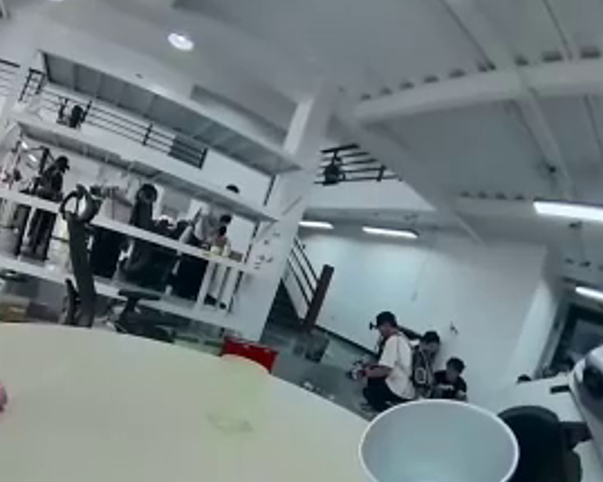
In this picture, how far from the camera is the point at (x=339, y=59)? ~2.89 m
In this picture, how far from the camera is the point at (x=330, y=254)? ~6.46 m
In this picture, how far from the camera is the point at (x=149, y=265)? ~2.66 m
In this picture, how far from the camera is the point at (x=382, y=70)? ~2.85 m
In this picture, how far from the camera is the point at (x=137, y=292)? ~1.77 m
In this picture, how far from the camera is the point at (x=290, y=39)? ~2.79 m
